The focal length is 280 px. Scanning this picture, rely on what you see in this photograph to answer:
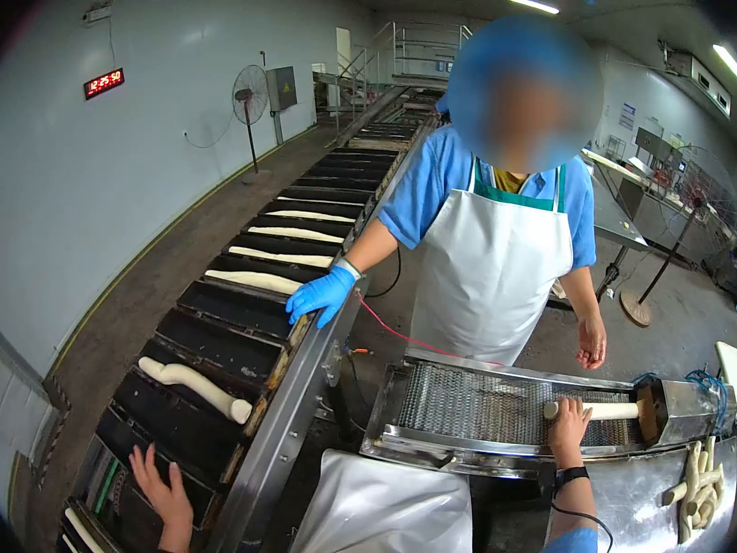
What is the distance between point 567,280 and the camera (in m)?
0.58

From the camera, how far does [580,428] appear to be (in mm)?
416

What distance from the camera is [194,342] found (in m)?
0.60

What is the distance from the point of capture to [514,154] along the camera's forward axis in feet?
1.70

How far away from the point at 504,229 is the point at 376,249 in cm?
28.6

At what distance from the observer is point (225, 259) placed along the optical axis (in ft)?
2.52

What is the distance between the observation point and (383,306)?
1691 millimetres

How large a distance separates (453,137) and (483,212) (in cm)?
16.7

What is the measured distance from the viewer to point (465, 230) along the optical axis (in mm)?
556

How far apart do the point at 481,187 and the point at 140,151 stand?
3244 mm

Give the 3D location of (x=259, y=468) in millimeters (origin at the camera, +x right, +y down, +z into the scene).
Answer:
(-207, 360, 418)

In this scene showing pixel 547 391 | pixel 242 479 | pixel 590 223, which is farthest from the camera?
pixel 547 391

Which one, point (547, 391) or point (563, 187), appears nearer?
point (563, 187)

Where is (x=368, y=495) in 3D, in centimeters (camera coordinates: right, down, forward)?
(-0.1, 48.8, 49.6)

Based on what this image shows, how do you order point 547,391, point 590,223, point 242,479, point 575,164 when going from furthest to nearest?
point 547,391
point 590,223
point 575,164
point 242,479

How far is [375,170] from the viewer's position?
130.0 centimetres

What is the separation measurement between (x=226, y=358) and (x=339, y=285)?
0.32 metres

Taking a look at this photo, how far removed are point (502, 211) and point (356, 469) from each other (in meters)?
0.66

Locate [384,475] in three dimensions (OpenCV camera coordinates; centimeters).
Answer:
(3.8, 46.6, 54.6)

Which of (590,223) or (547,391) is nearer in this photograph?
(590,223)

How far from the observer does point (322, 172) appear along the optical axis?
121.3 centimetres

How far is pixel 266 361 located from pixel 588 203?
812mm
